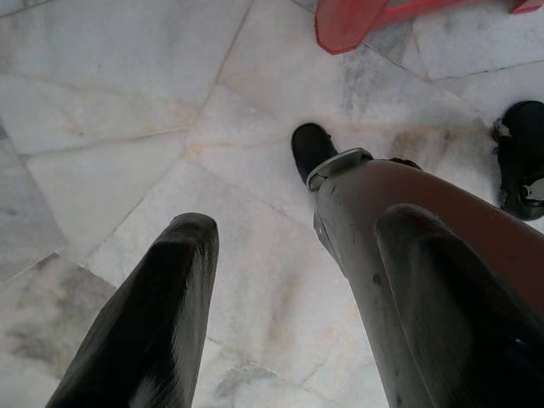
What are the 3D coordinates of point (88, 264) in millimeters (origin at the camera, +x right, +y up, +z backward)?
(-377, -123, -697)

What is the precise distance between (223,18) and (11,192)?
20.84 inches

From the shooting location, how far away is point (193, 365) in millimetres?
77

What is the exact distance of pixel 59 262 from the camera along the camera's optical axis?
2.306 ft

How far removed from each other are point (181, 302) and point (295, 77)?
57.8 cm

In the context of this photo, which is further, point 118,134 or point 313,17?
point 118,134

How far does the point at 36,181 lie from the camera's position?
2.179ft

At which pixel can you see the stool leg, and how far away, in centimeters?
[349,21], 42.2 centimeters

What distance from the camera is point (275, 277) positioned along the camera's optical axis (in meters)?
0.67

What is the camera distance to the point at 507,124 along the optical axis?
1.883 ft

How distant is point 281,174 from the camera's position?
2.056 feet

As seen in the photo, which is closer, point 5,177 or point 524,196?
point 524,196

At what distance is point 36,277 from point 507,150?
0.93m

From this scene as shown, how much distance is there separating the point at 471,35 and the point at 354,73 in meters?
0.19

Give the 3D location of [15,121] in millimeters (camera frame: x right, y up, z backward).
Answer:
(-483, 155, -640)

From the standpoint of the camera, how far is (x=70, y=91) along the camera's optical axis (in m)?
0.62

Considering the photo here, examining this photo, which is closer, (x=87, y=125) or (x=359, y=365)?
(x=87, y=125)

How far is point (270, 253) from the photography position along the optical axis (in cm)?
66.1
